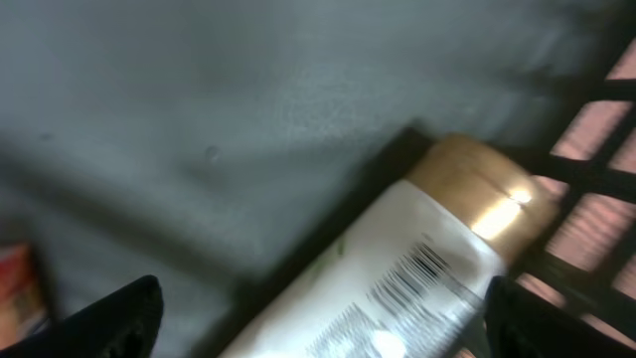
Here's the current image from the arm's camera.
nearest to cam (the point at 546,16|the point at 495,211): point at 495,211
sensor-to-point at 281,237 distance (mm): 144
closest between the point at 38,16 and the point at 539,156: point at 38,16
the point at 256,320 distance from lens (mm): 129
